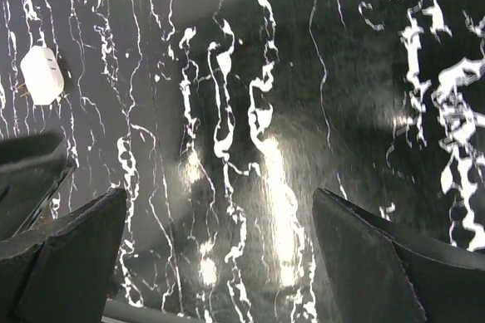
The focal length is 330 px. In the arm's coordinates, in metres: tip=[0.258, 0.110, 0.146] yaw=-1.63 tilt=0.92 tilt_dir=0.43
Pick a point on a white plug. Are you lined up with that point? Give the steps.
White plug: at (44, 78)
Going straight down, the gripper lands at: (308, 165)
Gap right in the picture ≈ -0.323 m
Gap up in the picture ≈ 0.093 m
Picture right, in the arm's axes = (cos(yaw), sin(yaw)) = (cos(-1.63), sin(-1.63)) = (-0.059, -0.998)
Picture up, in the arm's axes = (-sin(yaw), cos(yaw)) = (0.998, -0.059)
Move = gap right × picture right + gap up × picture up = -0.323 × (-0.059, -0.998) + 0.093 × (0.998, -0.059) = (0.112, 0.317) m
New position = tip + move = (0.258, 0.110) + (0.112, 0.317) = (0.370, 0.427) m
Length of the move = √(0.112² + 0.317²) = 0.336 m
Lined up (within 0.02 m)? 0.336 ≥ 0.02, so no
